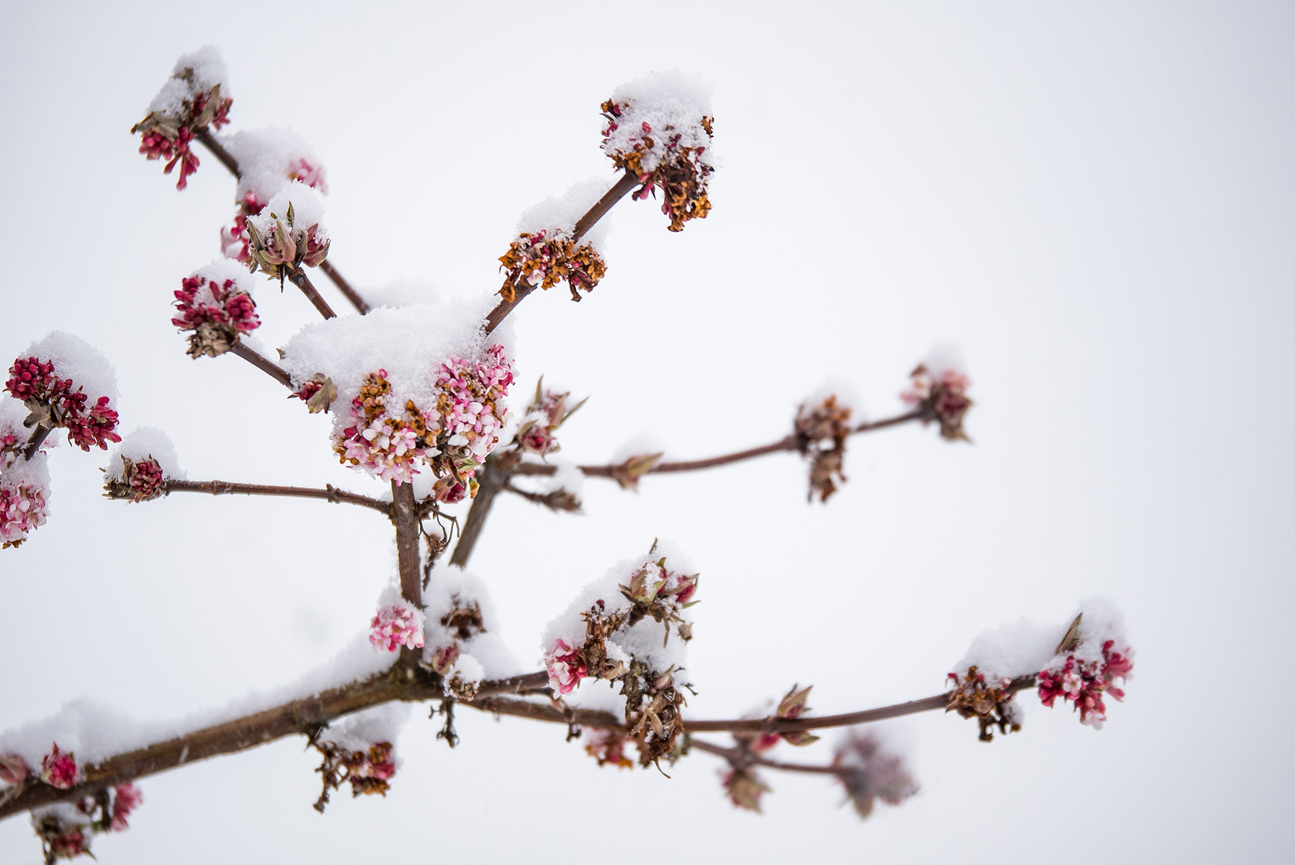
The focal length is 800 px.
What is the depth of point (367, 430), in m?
0.213
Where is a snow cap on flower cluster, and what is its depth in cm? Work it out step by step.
Pixel: (407, 380)
Edge pixels: (282, 365), (505, 386)
Size in pixels = √((505 - 282)² + (386 - 365)²) = 224 px
True size ≈ 6.4 cm
Depth = focal length · true size / size in pixels = 800 · 6.4 / 224 = 22.9 cm
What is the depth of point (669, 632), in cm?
26.0
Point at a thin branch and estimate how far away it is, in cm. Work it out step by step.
Pixel: (715, 462)
Edge pixels: (517, 473), (921, 415)
Size in pixels = √((921 - 517)² + (473 - 415)²) = 408 px
True size ≈ 14.9 cm
Depth = focal length · true size / size in pixels = 800 · 14.9 / 408 = 29.2 cm
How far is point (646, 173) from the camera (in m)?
0.229
